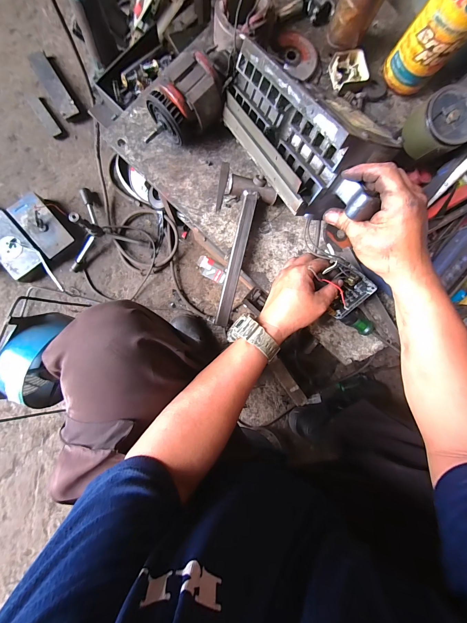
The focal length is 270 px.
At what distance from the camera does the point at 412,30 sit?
0.417 metres

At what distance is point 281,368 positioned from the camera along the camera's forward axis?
0.738m

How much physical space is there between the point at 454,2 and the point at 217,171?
15.11 inches

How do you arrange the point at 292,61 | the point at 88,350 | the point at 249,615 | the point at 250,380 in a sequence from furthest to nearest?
the point at 292,61, the point at 250,380, the point at 88,350, the point at 249,615

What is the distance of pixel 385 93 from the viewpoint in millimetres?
497

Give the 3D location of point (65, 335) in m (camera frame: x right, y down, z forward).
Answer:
(-0.186, 0.027, 0.295)

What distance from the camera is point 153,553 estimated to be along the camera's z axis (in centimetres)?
19.9

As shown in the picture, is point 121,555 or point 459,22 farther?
point 459,22

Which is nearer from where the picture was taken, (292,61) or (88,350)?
(88,350)

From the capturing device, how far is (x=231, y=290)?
463mm

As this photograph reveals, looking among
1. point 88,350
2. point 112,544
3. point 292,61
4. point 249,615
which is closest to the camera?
point 249,615

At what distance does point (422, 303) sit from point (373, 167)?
15.8 cm

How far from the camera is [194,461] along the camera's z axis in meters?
0.295

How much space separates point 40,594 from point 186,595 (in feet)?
0.307

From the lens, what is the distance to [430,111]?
39.3cm

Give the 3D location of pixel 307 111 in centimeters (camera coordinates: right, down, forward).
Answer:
(8.4, -22.7, 30.3)

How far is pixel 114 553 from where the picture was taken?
0.627 ft

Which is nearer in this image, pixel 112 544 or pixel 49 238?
pixel 112 544

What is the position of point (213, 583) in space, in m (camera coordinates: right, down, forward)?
(-0.014, 0.188, 0.184)

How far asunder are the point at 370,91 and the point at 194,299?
590 millimetres

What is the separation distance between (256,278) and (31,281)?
0.620 meters

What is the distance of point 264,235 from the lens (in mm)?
487

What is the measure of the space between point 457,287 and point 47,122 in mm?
1017
